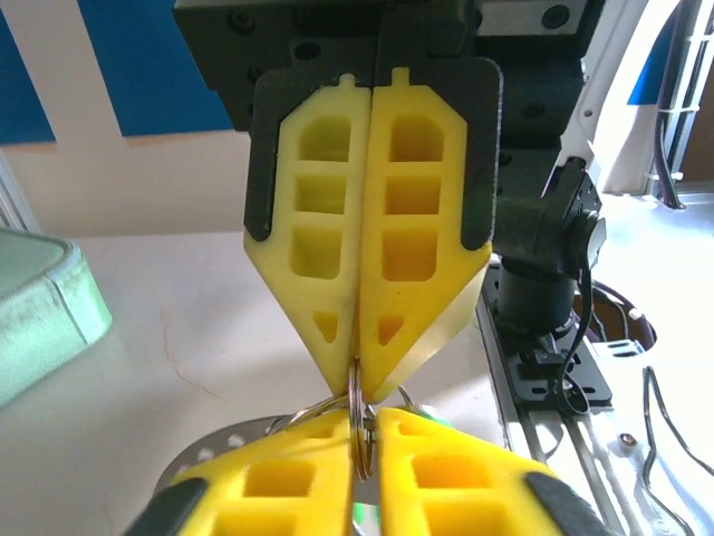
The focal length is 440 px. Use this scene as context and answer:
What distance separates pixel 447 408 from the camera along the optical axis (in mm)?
328

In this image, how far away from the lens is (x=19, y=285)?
0.367 metres

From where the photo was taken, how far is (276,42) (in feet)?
0.355

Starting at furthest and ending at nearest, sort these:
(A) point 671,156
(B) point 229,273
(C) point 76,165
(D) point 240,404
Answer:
(C) point 76,165, (A) point 671,156, (B) point 229,273, (D) point 240,404

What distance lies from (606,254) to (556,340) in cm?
19.1

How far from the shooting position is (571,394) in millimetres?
318

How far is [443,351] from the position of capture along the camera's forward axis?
381 millimetres

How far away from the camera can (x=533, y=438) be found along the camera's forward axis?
0.299 meters

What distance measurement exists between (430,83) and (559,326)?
0.330 metres

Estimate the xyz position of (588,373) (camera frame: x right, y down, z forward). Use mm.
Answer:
(178, 82, 336)

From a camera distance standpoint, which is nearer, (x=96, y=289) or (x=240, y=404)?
(x=240, y=404)

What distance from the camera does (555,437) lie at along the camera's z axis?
299 millimetres

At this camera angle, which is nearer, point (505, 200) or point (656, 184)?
point (505, 200)

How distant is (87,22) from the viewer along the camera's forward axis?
1.955 feet

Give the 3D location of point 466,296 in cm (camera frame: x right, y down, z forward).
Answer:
(2.1, 0.6, 8.5)

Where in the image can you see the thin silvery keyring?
[359, 408]

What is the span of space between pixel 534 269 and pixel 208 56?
0.950 ft

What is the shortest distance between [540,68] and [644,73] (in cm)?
60.1
